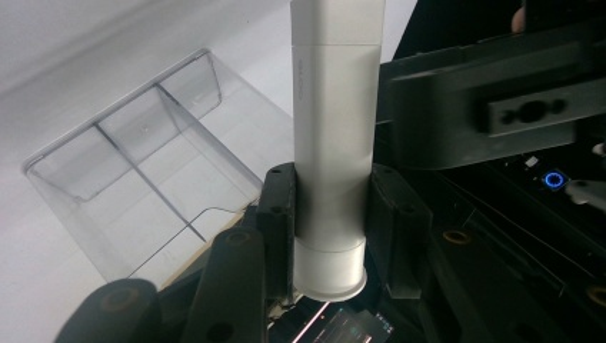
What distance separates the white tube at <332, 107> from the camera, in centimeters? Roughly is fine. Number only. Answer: 8
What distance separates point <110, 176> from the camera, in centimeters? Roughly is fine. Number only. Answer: 19
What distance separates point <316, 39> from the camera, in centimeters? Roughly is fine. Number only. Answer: 7
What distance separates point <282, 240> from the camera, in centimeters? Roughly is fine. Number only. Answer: 7
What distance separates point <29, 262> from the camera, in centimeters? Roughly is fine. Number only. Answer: 21
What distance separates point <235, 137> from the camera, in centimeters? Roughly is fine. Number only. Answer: 17
